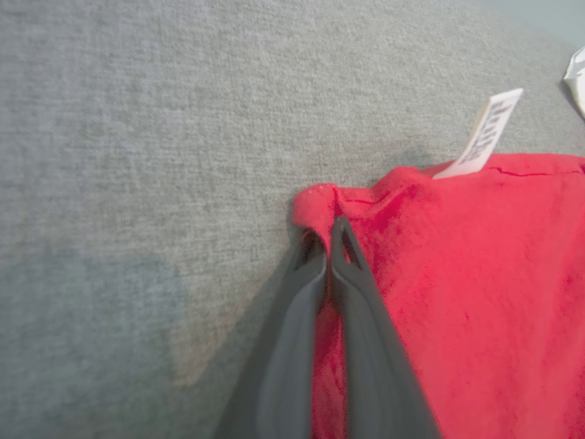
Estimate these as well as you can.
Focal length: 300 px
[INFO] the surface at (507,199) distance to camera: 13 cm
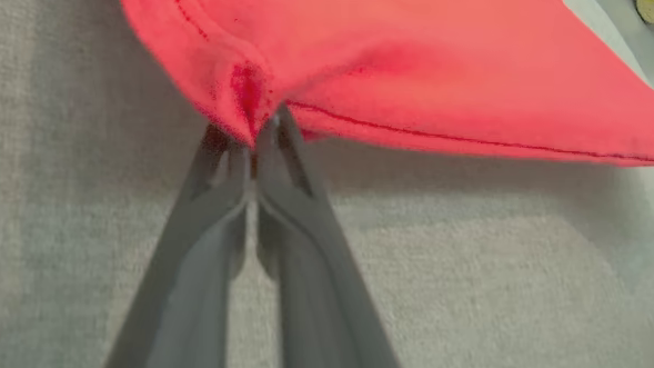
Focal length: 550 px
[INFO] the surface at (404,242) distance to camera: 21 cm
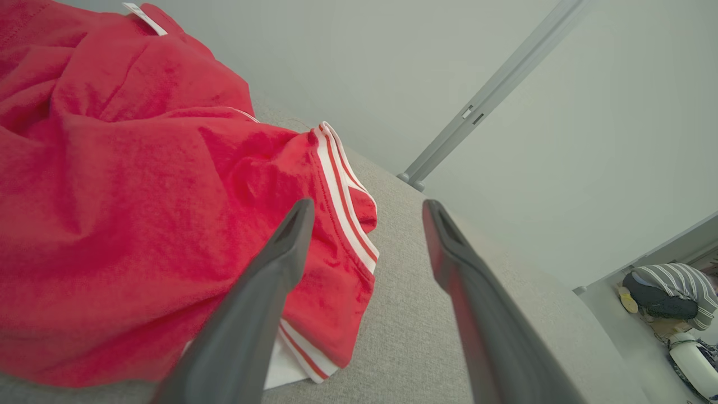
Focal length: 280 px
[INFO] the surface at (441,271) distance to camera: 9 cm
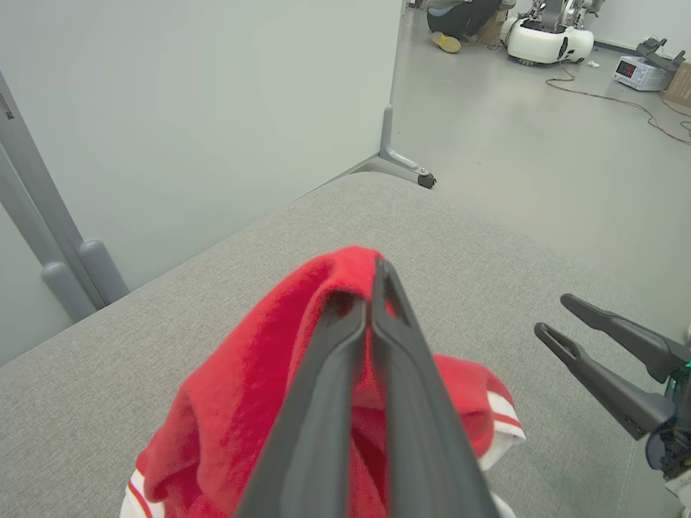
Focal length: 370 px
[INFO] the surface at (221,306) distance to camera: 38 cm
